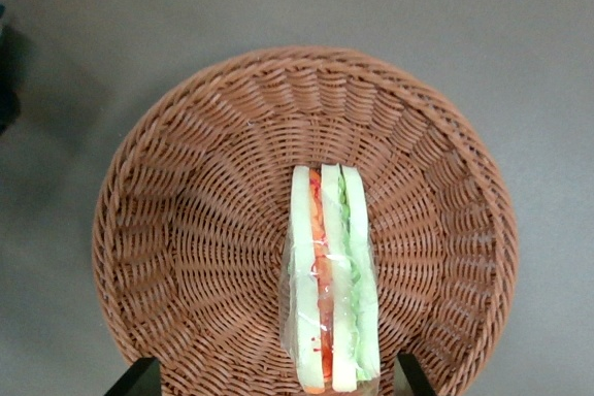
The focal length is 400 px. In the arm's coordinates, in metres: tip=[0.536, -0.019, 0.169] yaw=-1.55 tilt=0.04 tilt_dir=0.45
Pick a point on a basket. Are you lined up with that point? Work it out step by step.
Basket: pixel (187, 245)
Spot straight below the gripper: (311, 310)
Error right in the picture ≈ -0.104 m
Error up in the picture ≈ 0.020 m
Picture right, in the arm's axes = (cos(yaw), sin(yaw)) = (cos(-1.55), sin(-1.55)) = (0.021, -1.000)
Picture up, in the arm's axes = (-sin(yaw), cos(yaw)) = (1.000, 0.021)
Move = error right · picture right + error up · picture up = -0.104 · (0.021, -1.000) + 0.020 · (1.000, 0.021) = (0.018, 0.104) m
Goal = tip + move = (0.536, -0.019) + (0.018, 0.104) = (0.554, 0.085) m
Distance to move = √(0.018² + 0.104²) = 0.106 m
Lined up (within 0.02 m)? 0.106 ≥ 0.02, so no
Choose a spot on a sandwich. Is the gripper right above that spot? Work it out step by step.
Sandwich: pixel (333, 278)
Spot straight below the gripper: (311, 310)
Error right in the picture ≈ 0.011 m
Error up in the picture ≈ 0.014 m
Picture right, in the arm's axes = (cos(yaw), sin(yaw)) = (cos(-1.55), sin(-1.55)) = (0.021, -1.000)
Picture up, in the arm's axes = (-sin(yaw), cos(yaw)) = (1.000, 0.021)
Move = error right · picture right + error up · picture up = 0.011 · (0.021, -1.000) + 0.014 · (1.000, 0.021) = (0.014, -0.011) m
Goal = tip + move = (0.536, -0.019) + (0.014, -0.011) = (0.550, -0.030) m
Distance to move = √(0.014² + (-0.011)²) = 0.018 m
Lined up (within 0.02 m)? 0.018 < 0.02, so yes
